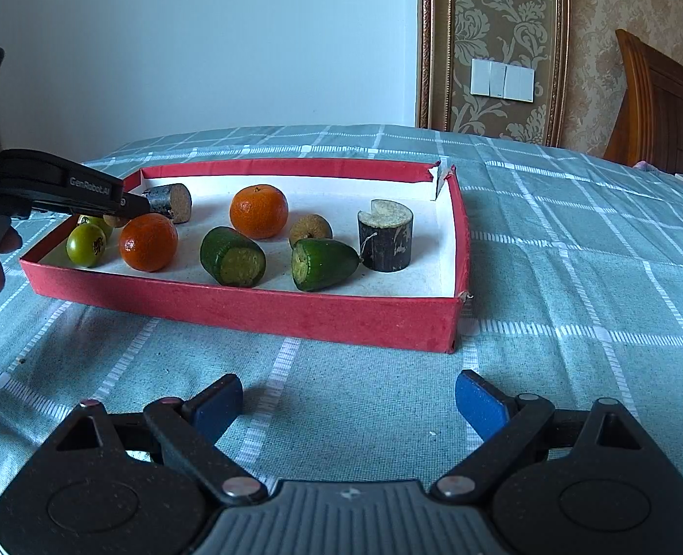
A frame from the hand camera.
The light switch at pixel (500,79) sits 72 cm from the camera.
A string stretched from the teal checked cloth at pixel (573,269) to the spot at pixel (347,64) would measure 75 cm.
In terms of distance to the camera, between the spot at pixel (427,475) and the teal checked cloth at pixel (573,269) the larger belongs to the teal checked cloth at pixel (573,269).
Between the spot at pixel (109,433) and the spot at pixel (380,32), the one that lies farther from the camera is the spot at pixel (380,32).
